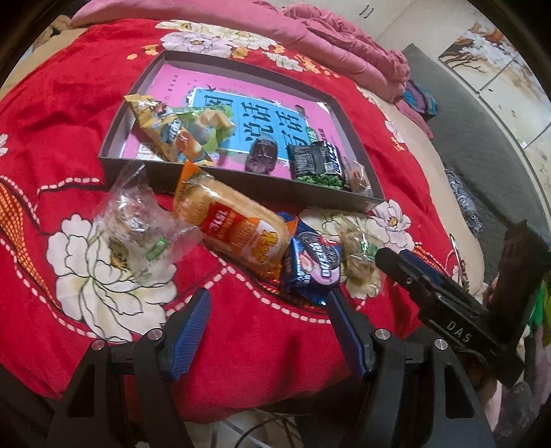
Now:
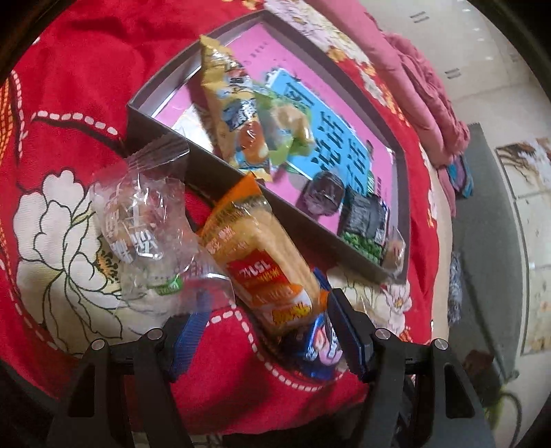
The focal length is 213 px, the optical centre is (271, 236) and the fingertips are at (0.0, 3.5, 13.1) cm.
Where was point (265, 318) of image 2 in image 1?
[250, 262]
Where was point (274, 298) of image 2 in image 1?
[245, 238]
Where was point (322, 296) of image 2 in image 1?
[289, 226]
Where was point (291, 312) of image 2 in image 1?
[262, 242]
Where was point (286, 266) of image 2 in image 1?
[239, 207]
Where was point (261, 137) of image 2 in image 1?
[192, 140]
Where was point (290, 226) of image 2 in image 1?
[241, 187]
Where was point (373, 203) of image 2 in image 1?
[314, 146]
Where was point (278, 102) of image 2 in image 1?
[197, 112]
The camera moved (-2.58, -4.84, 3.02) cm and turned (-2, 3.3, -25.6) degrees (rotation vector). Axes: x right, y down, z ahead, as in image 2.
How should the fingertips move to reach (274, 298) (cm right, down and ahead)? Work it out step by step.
Same point in image 1: (245, 238)
Lens distortion: small
With the camera's turn undone = (245, 238) rotated by (2, -3.3, 25.6) degrees = (236, 217)
Parallax in y = 217 - 298 = -81 px
Pixels from centre = 217 - 236 = -19 px
Depth = (focal length * move down - pixels from centre * move ahead) / parallax = (213 * (-4.84) - (-19) * 3.02) / (-81) = (-1030.92 - (-57.38)) / (-81) = -973.54 / (-81) = 12.0 cm
Right of the camera = (x - centre x) * depth / focal length = (274 - 271) * 12.0 / 213 = 0.2 cm
Down from the camera = (y - centre y) * depth / focal length = (298 - 236) * 12.0 / 213 = 3.5 cm
From the fingertips = (right, down, depth) - fingertips = (0.2, 3.5, 12.0) - (0.0, 3.5, 13.1) = (0.2, 0.0, -1.1) cm
Between the fingers? yes
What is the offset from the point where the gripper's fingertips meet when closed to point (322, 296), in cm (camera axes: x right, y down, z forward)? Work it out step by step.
Same point in image 1: (289, 226)
Lens distortion: small
With the camera's turn undone = (289, 226) rotated by (2, -3.3, 25.6) degrees = (281, 225)
Parallax in y = 225 - 296 = -71 px
Pixels from centre = 225 - 236 = -11 px
Depth = (focal length * move down - pixels from centre * move ahead) / parallax = (213 * (-4.84) - (-11) * 3.02) / (-71) = (-1030.92 - (-33.22)) / (-71) = -997.7 / (-71) = 14.1 cm
Right of the camera: about 3.5 cm
Down from the camera: about 4.1 cm
From the fingertips = (right, down, depth) - fingertips = (3.5, 4.1, 14.1) - (0.0, 3.5, 13.1) = (3.5, 0.6, 1.0) cm
Between the fingers? maybe
